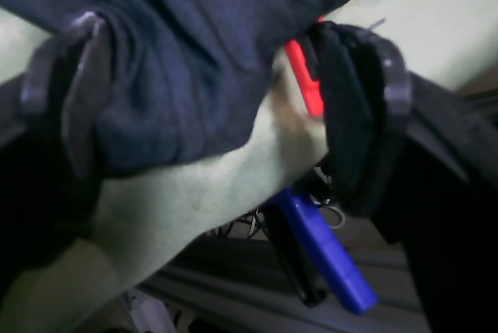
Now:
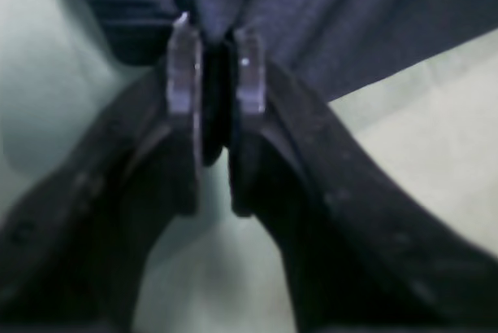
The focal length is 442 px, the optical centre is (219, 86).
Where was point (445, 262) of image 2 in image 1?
on the gripper
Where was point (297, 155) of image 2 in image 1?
on the gripper
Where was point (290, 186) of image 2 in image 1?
on the gripper
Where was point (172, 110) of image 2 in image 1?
on the gripper
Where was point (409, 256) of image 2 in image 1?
on the gripper
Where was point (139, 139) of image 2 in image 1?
on the gripper
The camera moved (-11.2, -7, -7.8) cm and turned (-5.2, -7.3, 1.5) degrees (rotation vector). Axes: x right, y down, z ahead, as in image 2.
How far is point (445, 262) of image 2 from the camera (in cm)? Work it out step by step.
Match in image 1: it moves with the camera, so can't triangulate
Estimated depth ≈ 5.5 cm
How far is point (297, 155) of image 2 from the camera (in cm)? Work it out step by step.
Match in image 1: it moves with the camera, so can't triangulate
Estimated depth ≈ 7.5 cm
